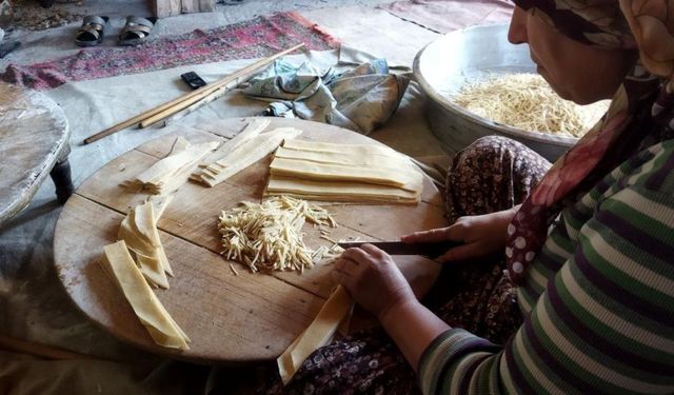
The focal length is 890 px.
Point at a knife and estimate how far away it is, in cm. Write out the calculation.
Position in the image: (407, 247)
Edges: (337, 243), (458, 244)
Size in pixels = √((458 − 337)² + (244 − 243)²) = 121 px
Real size ≈ 24.0 cm
Depth = focal length × real size / size in pixels = 890 × 24.0 / 121 = 176.5 cm
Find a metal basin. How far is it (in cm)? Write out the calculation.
Position in the image: (473, 66)
Edges: (433, 41), (549, 159)
Size in pixels = √((549 − 433)² + (159 − 41)²) = 165 px
Real size ≈ 53.9 cm
Depth = focal length × real size / size in pixels = 890 × 53.9 / 165 = 290.7 cm
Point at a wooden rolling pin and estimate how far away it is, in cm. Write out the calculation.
Position in the image: (190, 98)
Edges: (84, 142), (303, 45)
Size in pixels = √((303 − 84)² + (142 − 45)²) = 240 px
Real size ≈ 74.9 cm
Depth = focal length × real size / size in pixels = 890 × 74.9 / 240 = 277.8 cm
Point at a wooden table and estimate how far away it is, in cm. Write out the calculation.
Position in the image: (200, 263)
Edges: (58, 263), (443, 222)
Size in pixels = √((443 − 58)² + (263 − 222)²) = 387 px
Real size ≈ 74.1 cm
Depth = focal length × real size / size in pixels = 890 × 74.1 / 387 = 170.4 cm
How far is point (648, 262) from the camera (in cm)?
117.3
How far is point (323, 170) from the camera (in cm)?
190.8
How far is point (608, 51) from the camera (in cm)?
134.8
